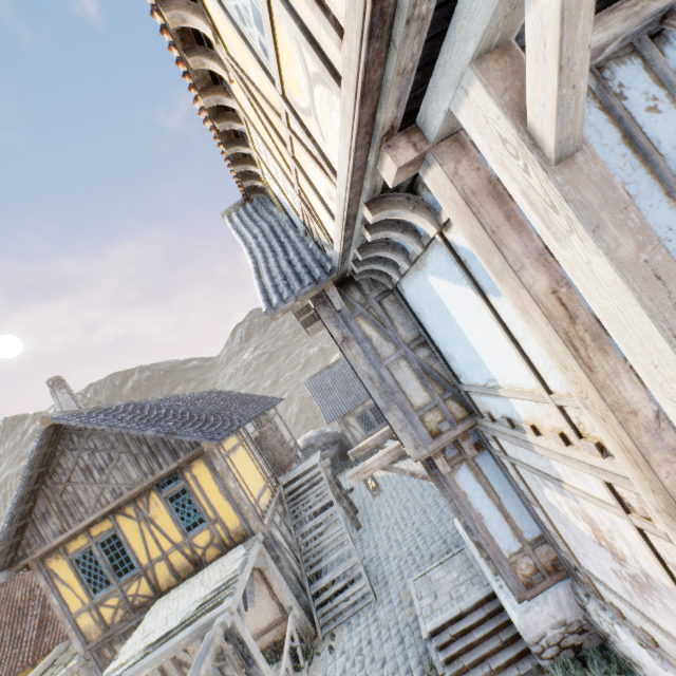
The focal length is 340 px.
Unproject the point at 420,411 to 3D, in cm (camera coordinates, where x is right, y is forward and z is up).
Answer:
(125, 510, -111)

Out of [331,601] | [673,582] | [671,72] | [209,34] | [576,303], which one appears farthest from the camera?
[331,601]

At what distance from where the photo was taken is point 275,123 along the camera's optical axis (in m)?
3.50

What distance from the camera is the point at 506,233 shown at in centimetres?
214

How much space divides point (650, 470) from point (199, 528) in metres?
10.8

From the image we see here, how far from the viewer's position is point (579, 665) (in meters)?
5.03

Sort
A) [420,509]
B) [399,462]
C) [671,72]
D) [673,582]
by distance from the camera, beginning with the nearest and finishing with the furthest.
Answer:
[671,72] → [673,582] → [420,509] → [399,462]

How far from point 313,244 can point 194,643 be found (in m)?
11.0

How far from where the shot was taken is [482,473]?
5.61m

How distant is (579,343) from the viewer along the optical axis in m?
2.09

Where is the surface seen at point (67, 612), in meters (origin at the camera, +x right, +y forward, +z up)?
(-7.55, 9.42, -7.64)

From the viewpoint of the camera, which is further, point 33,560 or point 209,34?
point 33,560

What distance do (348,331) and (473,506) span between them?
3.58 m

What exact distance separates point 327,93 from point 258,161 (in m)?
3.97

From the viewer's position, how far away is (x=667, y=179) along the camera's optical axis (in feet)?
8.46

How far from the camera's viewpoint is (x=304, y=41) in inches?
74.3

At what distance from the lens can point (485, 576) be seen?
6.68 m

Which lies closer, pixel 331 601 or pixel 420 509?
pixel 331 601

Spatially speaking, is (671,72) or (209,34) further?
(209,34)

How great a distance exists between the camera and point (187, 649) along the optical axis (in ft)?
29.8

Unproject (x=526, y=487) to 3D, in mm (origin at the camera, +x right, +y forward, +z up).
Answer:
(2684, 4812, -2128)

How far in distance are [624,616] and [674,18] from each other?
6.36m

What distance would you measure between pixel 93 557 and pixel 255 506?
4.62 metres
